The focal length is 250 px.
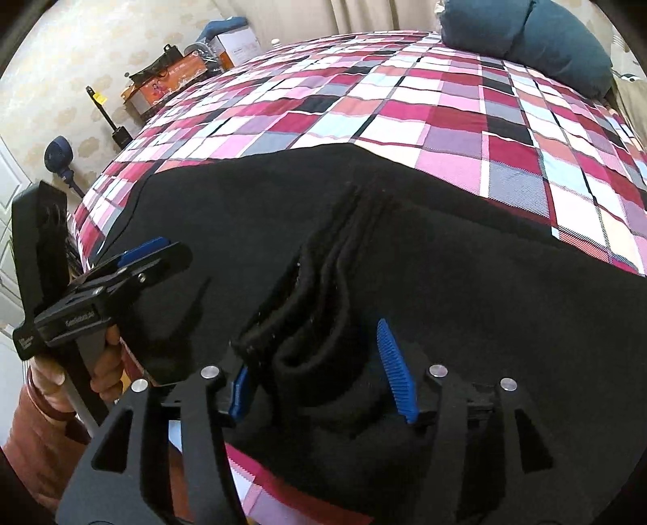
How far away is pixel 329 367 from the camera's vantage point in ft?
0.402

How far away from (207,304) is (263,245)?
6.3 centimetres

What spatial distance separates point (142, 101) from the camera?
105.2 centimetres

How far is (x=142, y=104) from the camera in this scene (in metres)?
1.077

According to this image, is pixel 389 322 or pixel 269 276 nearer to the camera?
pixel 389 322

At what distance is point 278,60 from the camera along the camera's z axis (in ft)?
2.277

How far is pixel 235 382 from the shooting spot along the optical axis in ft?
0.239

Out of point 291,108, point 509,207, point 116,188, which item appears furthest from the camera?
point 116,188

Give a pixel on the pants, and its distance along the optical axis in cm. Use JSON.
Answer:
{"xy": [445, 263], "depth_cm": 14.5}

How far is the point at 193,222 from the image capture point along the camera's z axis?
0.228 meters

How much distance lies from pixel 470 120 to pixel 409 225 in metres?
0.217

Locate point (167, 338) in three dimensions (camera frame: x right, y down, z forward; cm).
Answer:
(-12.1, 6.1, 16.0)

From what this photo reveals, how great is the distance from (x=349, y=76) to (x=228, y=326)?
0.490 metres

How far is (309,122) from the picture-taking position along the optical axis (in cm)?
30.5

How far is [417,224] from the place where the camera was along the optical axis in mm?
166

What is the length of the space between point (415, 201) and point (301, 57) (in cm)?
80.2

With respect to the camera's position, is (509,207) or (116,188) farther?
(116,188)

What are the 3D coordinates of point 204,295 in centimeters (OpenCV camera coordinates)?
(-9.0, 2.7, 17.5)
